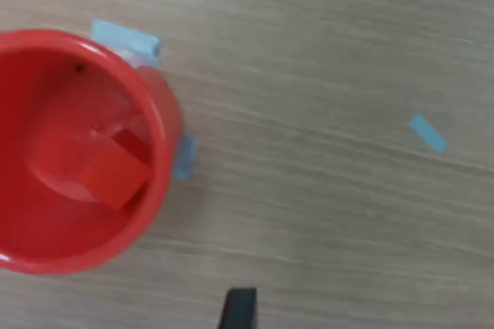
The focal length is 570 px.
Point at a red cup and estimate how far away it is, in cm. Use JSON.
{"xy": [90, 122], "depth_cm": 28.5}
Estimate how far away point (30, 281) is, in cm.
30.3
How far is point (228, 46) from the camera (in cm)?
28.9
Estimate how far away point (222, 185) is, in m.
0.299
